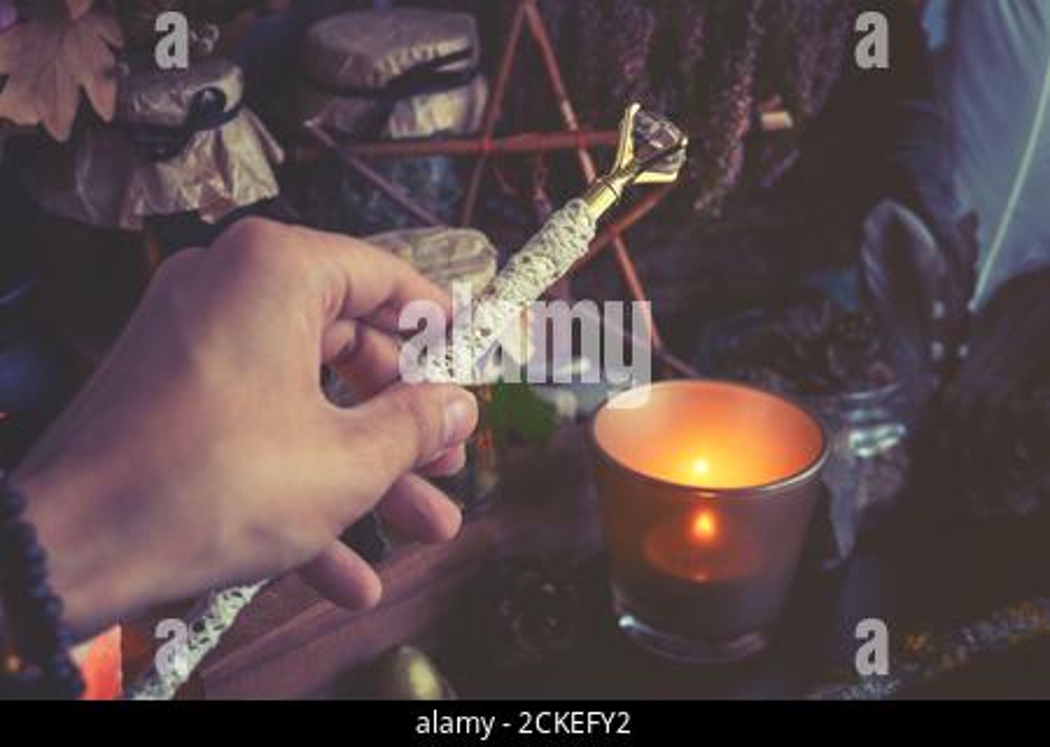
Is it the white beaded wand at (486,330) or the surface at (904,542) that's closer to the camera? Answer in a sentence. Of the white beaded wand at (486,330) and the surface at (904,542), the one in front from the camera's view is the white beaded wand at (486,330).
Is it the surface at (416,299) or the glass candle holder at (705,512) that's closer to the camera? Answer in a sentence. Of the surface at (416,299) and the glass candle holder at (705,512), the one in front from the camera's view is the surface at (416,299).
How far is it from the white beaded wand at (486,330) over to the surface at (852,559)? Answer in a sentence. As the crow flies, the white beaded wand at (486,330) to the surface at (852,559) is 25.7 cm.
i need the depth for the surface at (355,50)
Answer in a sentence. From the lens, the surface at (355,50) is about 68.1 cm away.
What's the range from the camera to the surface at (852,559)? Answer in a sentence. The surface at (852,559) has a depth from the camera of 65.1 cm.
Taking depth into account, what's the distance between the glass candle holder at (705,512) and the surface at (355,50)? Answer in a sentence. The estimated distance from the surface at (355,50) to the glass candle holder at (705,512) is 22.8 cm.
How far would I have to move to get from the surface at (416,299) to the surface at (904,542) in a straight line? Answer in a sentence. Going straight from the surface at (416,299) to the surface at (904,542) covers 25.1 cm.
